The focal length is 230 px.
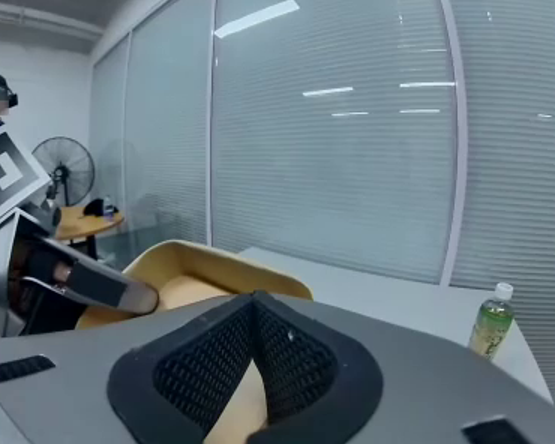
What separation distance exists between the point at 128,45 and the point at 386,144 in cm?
215.0

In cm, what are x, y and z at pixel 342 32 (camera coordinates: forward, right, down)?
(67.6, 27.4, -70.8)

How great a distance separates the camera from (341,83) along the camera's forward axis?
73.6 cm

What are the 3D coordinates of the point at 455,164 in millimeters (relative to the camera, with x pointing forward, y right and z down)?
(629, 578, -162)

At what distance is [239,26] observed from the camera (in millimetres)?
858

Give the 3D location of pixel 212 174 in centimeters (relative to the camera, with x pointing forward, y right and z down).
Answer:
(111.0, -33.4, -23.9)

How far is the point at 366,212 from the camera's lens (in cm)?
80.0

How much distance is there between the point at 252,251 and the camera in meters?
1.01

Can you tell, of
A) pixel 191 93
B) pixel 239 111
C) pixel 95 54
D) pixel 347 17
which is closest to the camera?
pixel 347 17

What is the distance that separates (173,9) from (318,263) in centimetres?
181.0

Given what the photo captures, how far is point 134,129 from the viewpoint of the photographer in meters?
1.42

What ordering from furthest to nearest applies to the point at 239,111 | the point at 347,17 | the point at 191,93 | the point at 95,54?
the point at 95,54 → the point at 191,93 → the point at 239,111 → the point at 347,17

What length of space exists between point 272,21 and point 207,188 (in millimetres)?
880

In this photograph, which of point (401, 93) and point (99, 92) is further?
point (99, 92)

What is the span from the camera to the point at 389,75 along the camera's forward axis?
65.4cm

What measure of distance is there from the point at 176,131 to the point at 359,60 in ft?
3.42

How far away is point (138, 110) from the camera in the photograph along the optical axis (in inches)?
53.35

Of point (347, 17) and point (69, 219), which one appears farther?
point (69, 219)

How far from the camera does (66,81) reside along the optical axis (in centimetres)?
161.6

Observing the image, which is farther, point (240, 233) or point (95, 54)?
point (95, 54)

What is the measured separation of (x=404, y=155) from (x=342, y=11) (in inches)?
24.13

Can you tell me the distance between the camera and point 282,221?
0.97m

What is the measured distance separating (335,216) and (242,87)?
71.5 centimetres
